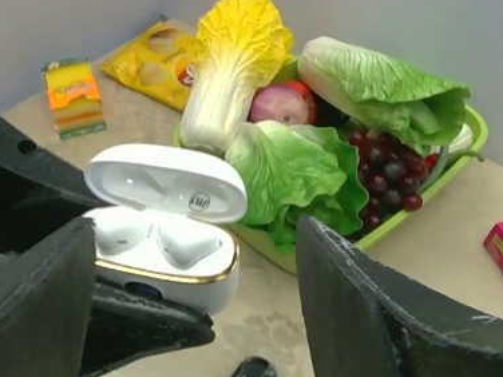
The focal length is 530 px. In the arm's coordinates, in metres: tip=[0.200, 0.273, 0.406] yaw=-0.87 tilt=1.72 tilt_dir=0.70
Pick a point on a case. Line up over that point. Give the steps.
Case: pixel (163, 238)
Where the gripper would land: (194, 242)
Error right in the image ≈ -0.009 m
Error up in the image ≈ 0.002 m
Image right, in the arm's axes = (cos(yaw), sin(yaw)) = (cos(-0.87), sin(-0.87)) = (0.645, -0.764)
Image up, in the arm's axes = (-sin(yaw), cos(yaw)) = (0.764, 0.645)
Move = error right · image right + error up · image up = -0.009 · (0.645, -0.764) + 0.002 · (0.764, 0.645) = (-0.004, 0.008) m
Target = tip + move = (0.200, 0.273) + (-0.004, 0.008) = (0.196, 0.281) m
Length of the move = √((-0.004)² + 0.008²) = 0.009 m
Lined up before moving (within 0.02 m)? 0.009 < 0.02, so yes
